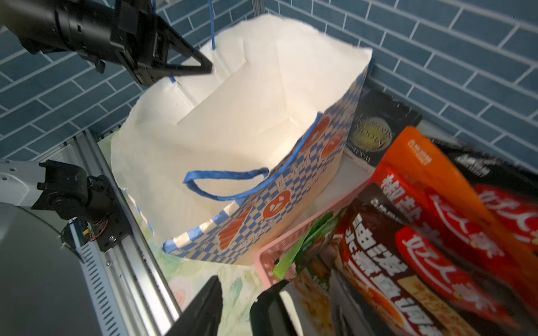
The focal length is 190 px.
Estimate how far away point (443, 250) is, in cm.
17.5
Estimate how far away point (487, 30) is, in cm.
35.9
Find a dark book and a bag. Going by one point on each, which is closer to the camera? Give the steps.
Dark book: pixel (382, 118), depth ~ 50.7 cm
Bag: pixel (215, 125), depth ~ 31.9 cm
Comparison: 31.9 < 50.7
Closer: bag
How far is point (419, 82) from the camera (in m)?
0.501
